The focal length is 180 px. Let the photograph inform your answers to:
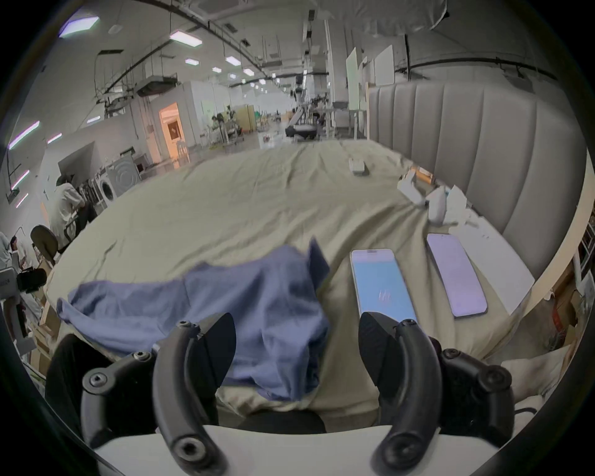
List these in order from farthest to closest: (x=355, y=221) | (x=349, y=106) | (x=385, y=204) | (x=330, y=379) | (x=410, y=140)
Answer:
(x=349, y=106) → (x=410, y=140) → (x=385, y=204) → (x=355, y=221) → (x=330, y=379)

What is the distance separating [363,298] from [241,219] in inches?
11.53

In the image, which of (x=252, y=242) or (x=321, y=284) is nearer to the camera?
(x=321, y=284)

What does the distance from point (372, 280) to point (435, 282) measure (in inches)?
3.98

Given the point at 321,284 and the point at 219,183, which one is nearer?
the point at 321,284

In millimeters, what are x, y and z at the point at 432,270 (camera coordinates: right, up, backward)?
(207, -49, -216)

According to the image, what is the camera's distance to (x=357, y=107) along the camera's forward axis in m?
2.777

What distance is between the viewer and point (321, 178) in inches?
19.63

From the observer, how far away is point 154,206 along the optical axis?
1.734ft

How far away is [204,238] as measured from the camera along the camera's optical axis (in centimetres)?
33.3

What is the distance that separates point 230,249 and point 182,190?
1.623ft

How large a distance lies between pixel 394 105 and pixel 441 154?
364 millimetres

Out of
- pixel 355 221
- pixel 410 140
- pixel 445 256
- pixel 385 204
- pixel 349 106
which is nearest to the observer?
pixel 445 256

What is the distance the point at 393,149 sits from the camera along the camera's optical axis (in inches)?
27.39

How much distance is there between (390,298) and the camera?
0.193 meters

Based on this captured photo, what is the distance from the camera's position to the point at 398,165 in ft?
1.807

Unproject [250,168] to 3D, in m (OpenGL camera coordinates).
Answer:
(-0.193, 0.283, -0.661)

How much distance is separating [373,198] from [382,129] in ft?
2.152

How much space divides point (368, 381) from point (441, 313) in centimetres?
12.9

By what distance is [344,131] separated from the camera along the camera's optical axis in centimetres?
453.0

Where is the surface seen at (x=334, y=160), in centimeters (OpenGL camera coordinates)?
(14.1, 30.1, -63.0)

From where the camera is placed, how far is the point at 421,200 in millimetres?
340

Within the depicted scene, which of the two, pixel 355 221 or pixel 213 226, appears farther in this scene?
pixel 213 226
